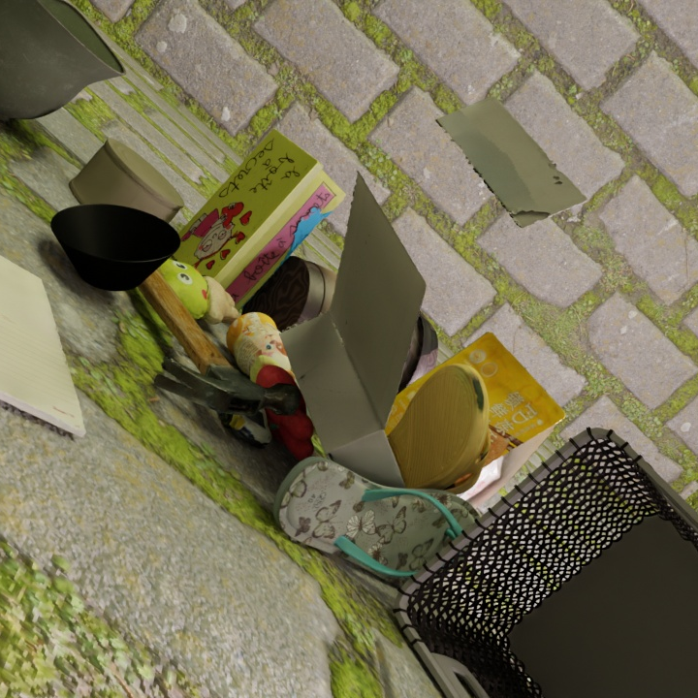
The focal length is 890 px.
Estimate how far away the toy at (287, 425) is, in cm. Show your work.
Edges: (269, 364), (303, 459)
Actual size ≈ 10.2 cm
Apparent size = √((303 - 269)² + (459 - 364)²) = 101 px
Distance = focal length · actual size / apparent size = 890 · 10.2 / 101 = 89.9 cm
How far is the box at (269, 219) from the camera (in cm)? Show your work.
Edges: (313, 157), (204, 275)
Actual size ≈ 20.4 cm
Apparent size = √((313 - 204)² + (275 - 157)²) = 161 px
Distance = focal length · actual size / apparent size = 890 · 20.4 / 161 = 112.8 cm
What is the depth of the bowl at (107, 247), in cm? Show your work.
Edges: (57, 241), (180, 241)
Actual size ≈ 12.0 cm
Apparent size = 180 - 57 = 123 px
Distance = focal length · actual size / apparent size = 890 · 12.0 / 123 = 86.8 cm
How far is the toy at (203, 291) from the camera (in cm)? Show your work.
Edges: (171, 258), (226, 323)
Actual size ≈ 9.8 cm
Apparent size = √((226 - 171)² + (323 - 258)²) = 85 px
Distance = focal length · actual size / apparent size = 890 · 9.8 / 85 = 102.6 cm
